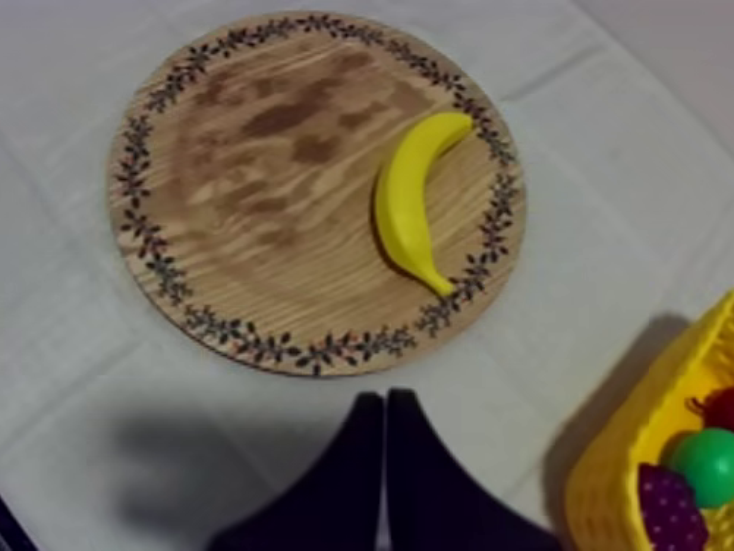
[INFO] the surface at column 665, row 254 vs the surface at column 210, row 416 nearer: surface at column 210, row 416
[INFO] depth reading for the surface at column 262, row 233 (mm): 374
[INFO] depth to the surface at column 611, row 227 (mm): 439
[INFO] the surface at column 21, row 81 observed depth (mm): 379
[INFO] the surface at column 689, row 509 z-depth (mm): 301
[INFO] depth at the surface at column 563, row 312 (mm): 400
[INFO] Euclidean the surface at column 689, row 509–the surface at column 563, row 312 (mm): 171
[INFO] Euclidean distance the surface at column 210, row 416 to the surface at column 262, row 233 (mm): 125
